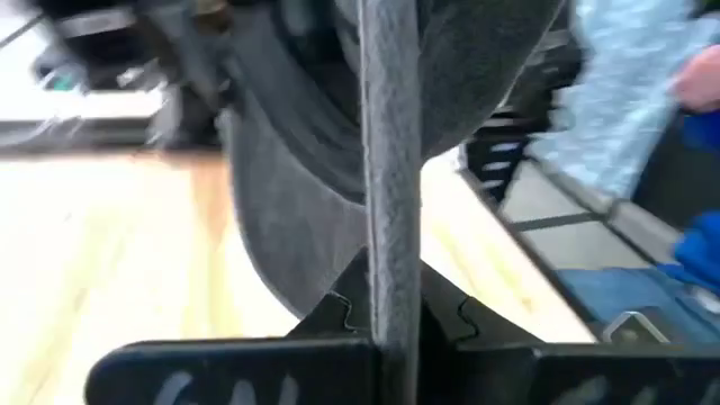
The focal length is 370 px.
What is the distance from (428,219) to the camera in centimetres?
46.7

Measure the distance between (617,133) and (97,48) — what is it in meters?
2.526

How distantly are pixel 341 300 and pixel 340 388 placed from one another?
0.122 ft

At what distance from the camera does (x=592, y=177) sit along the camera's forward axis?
7.419ft

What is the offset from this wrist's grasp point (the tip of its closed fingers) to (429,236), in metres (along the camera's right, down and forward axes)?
(0.070, 0.018, 0.331)

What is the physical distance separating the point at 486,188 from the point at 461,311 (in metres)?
0.742

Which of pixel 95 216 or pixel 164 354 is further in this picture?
pixel 95 216

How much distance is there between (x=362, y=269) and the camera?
8.9 cm

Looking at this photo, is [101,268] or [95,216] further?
[95,216]

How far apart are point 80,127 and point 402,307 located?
60.7cm

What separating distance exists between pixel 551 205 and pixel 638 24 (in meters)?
1.041

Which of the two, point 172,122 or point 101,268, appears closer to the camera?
point 101,268

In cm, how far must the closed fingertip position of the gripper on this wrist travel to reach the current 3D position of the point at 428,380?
4.6

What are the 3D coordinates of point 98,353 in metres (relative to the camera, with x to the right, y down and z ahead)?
(-0.207, 0.116, 0.282)

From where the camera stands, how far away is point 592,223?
2.056 metres

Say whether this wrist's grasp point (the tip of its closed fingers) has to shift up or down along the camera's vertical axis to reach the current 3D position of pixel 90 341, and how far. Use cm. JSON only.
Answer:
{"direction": "down", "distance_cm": 9.0}

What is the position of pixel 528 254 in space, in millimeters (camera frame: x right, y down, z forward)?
(200, 59, 438)

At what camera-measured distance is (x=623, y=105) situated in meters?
2.043

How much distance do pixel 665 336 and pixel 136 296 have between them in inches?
17.87

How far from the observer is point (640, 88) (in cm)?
195.7

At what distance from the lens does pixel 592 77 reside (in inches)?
84.82

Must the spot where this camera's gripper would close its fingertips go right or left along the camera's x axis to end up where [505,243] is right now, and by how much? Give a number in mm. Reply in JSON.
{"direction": "right", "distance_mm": 167}

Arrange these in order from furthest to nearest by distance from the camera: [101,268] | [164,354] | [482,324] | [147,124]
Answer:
1. [147,124]
2. [101,268]
3. [482,324]
4. [164,354]

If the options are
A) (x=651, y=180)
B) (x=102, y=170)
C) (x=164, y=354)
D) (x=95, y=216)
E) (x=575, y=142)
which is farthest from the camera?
(x=575, y=142)

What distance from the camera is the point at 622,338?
322mm

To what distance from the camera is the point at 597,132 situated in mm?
2191

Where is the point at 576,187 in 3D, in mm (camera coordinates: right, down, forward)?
(1379, -121, 2331)
